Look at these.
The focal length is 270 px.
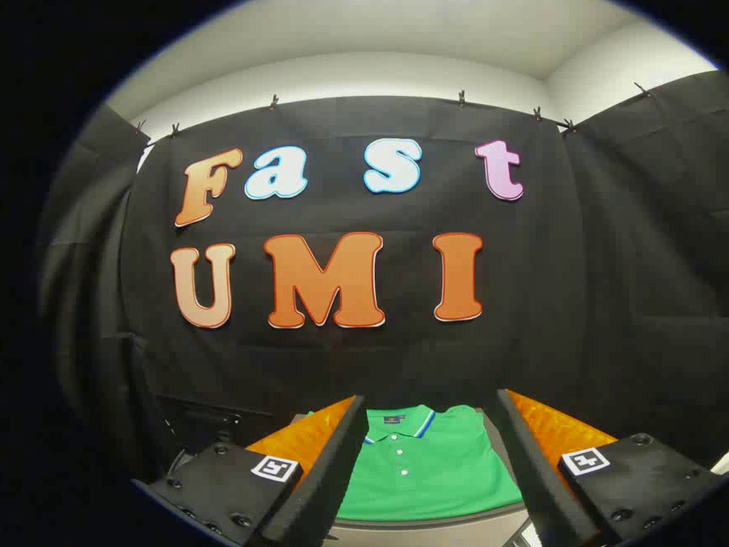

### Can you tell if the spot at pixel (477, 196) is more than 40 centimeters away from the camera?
Yes

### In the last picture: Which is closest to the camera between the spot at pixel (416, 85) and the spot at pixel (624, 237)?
The spot at pixel (624, 237)

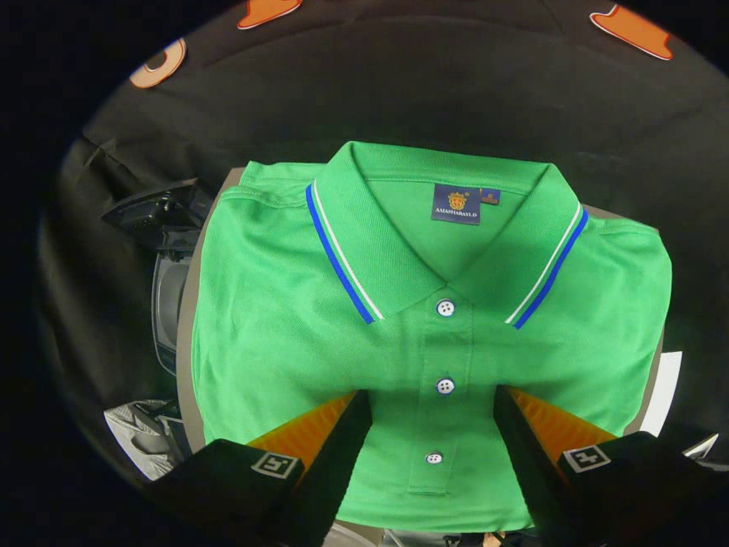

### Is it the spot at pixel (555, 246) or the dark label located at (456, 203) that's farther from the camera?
The dark label located at (456, 203)

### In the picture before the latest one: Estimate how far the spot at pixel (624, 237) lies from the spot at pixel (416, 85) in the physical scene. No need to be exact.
Around 127 centimeters

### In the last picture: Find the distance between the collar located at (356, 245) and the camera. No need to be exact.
Around 15 centimeters

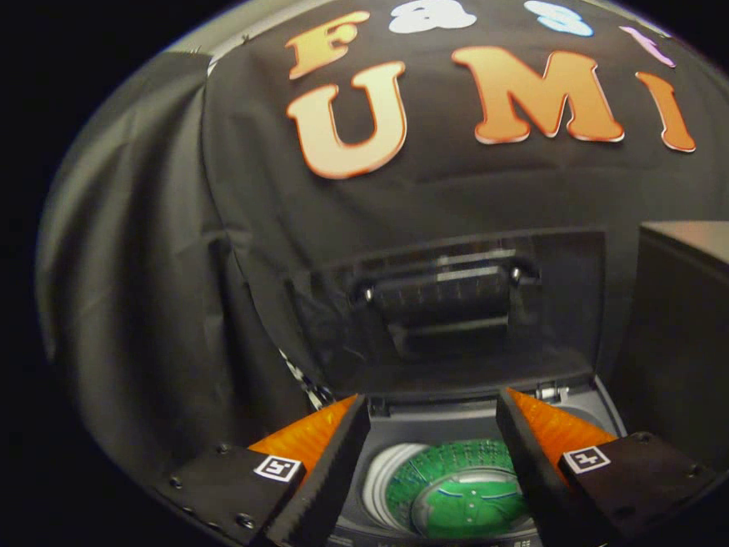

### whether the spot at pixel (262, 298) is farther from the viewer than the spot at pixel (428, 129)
Yes

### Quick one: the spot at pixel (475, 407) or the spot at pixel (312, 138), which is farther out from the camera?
The spot at pixel (312, 138)

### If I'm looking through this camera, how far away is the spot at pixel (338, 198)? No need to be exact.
Around 67 centimeters

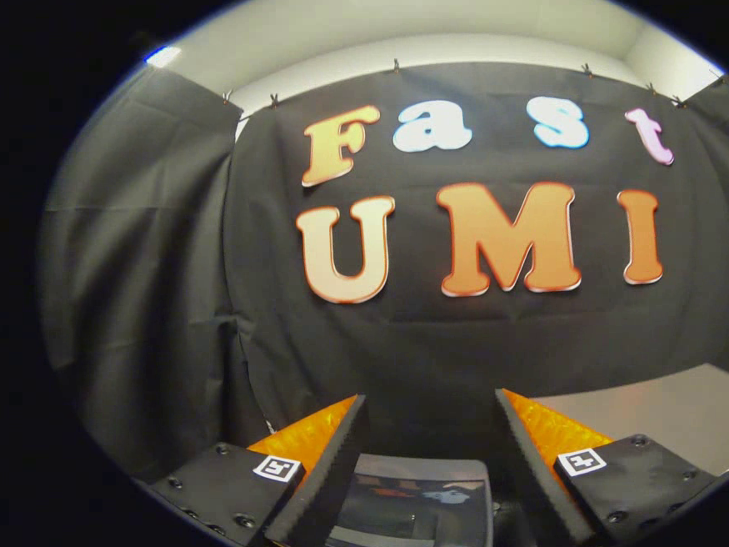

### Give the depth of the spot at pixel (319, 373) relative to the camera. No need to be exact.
Around 88 centimeters

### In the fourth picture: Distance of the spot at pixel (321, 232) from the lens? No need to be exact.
Around 85 centimeters

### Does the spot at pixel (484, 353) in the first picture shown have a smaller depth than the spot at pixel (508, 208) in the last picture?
No

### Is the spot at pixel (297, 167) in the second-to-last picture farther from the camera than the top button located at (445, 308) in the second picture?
Yes

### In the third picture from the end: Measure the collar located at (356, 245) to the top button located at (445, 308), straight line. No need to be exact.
Around 6 centimeters

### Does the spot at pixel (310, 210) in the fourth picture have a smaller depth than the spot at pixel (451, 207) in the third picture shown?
No

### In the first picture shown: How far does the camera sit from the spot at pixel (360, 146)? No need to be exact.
Around 93 centimeters

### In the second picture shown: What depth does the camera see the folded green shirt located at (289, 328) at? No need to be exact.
Around 16 centimeters

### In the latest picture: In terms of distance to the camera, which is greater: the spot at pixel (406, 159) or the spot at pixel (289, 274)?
The spot at pixel (289, 274)

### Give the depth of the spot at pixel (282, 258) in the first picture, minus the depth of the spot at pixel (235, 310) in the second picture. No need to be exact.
71 centimeters

